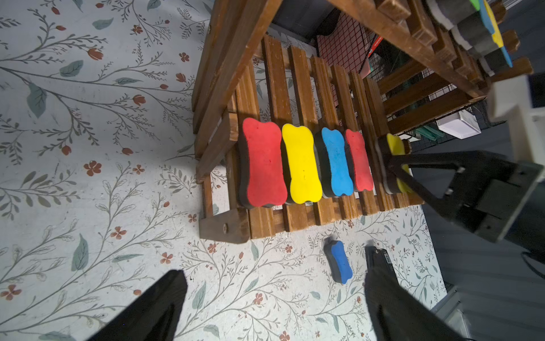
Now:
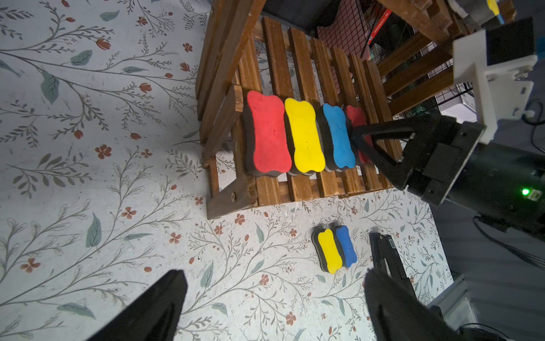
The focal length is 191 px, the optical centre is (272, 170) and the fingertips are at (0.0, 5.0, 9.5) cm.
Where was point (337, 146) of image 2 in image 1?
[335, 173]
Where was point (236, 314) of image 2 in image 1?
[229, 335]
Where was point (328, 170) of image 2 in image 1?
[325, 197]
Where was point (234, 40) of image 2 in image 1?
[231, 68]
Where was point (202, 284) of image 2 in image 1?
[194, 305]
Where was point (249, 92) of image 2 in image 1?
[245, 120]
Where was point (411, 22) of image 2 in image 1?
[415, 55]
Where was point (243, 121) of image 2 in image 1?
[238, 150]
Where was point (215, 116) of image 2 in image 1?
[210, 135]
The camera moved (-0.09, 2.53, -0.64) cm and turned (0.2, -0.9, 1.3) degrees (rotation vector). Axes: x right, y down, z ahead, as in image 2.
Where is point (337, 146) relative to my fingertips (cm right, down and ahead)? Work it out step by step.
Match in image 1: (335, 173)
Lens distortion: small, but non-square pixels can throw off triangulation
Depth by eye ≈ 20.3 cm
Right of the camera ≈ 7.0 cm
Down from the camera ≈ -2.4 cm
From the fingertips = (right, down, depth) - fingertips = (7.0, -2.4, 20.3) - (0.0, 5.0, 9.5) = (7.0, -7.4, 10.8) cm
Between the fingers? no
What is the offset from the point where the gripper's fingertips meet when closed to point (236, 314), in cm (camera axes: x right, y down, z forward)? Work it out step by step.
Match in image 1: (229, 335)
Lens distortion: small
Without the rotation = (229, 335) rotated by (-0.2, 0.9, -1.3) degrees = (236, 337)
Parallax in y = 337 - 314 = 23 px
Pixels from centre = 337 - 170 = 167 px
Depth = (focal length * move down - pixels from centre * move ahead) / parallax = (191 * 2.53 - 167 * (-0.64)) / 23 = (483.23 - (-106.88)) / 23 = 590.11 / 23 = 25.7 cm
Right of the camera ≈ -4.7 cm
Down from the camera ≈ 18.1 cm
From the fingertips = (right, down, depth) - fingertips = (-4.7, 18.1, 25.7) - (0.0, 5.0, 9.5) = (-4.7, 13.1, 16.2) cm
Between the fingers? no
